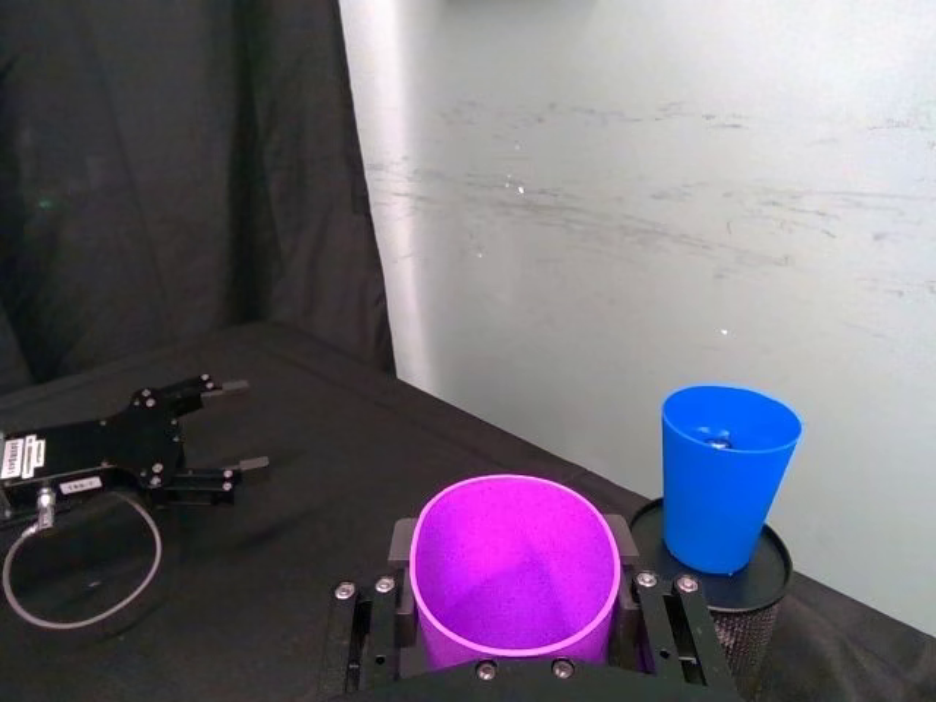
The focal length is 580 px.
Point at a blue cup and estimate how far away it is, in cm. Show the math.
Pixel: (707, 416)
Endpoints: (731, 388), (731, 572)
Apparent size = 572 - 388 = 184 px
Actual size ~ 9.4 cm
Distance = focal length * actual size / apparent size = 580 * 9.4 / 184 = 29.6 cm
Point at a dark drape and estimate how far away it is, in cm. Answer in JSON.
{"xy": [183, 190], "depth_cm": 78.4}
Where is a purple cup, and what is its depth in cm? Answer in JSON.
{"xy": [515, 562], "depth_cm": 16.9}
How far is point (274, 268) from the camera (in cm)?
93.6
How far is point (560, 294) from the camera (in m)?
0.859
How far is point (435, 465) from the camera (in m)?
0.544
